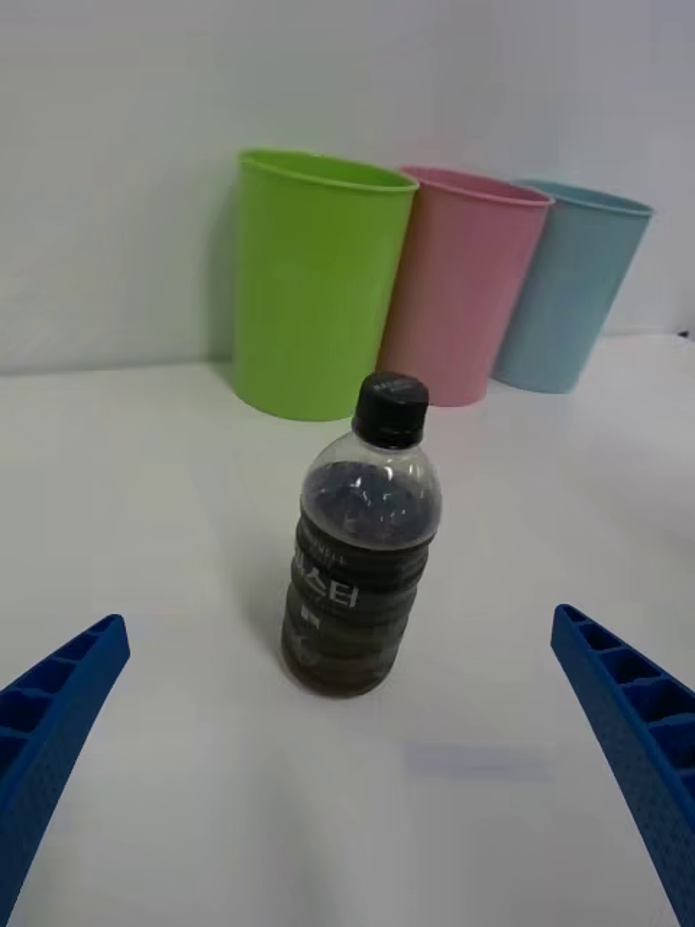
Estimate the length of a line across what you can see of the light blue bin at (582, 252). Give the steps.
Real size ≈ 26.0 cm
Edges: (557, 393), (588, 191)
Apparent size = sqrt((588 - 557)^2 + (393 - 191)^2) = 204 px
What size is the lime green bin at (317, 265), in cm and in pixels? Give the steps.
Real size ≈ 26.5 cm
Edges: (279, 414), (330, 159)
Apparent size = sqrt((330 - 279)^2 + (414 - 159)^2) = 260 px
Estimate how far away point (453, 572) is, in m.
0.419
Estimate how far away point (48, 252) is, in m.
0.518
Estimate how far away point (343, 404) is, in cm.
58.2
